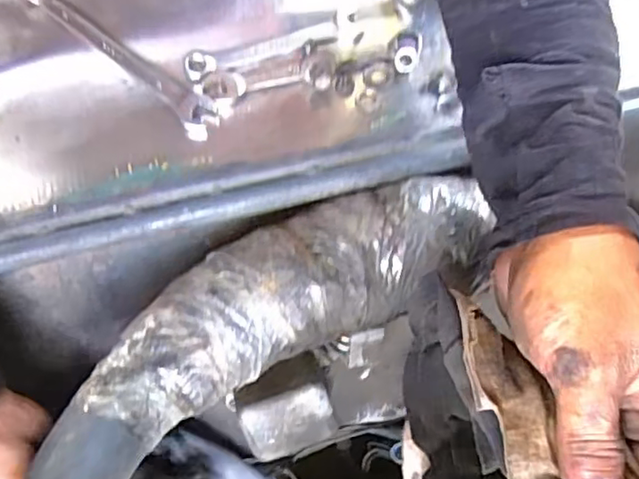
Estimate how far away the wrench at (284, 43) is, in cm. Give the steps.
Edges: (183, 68), (365, 19)
Actual span across the line of sight ≈ 12.5 cm
Span in pixels = √((365 - 183)² + (68 - 19)²) = 188 px
Focal length ≈ 610 px
Distance = focal length · actual span / span in pixels = 610 · 12.5 / 188 = 40.6 cm
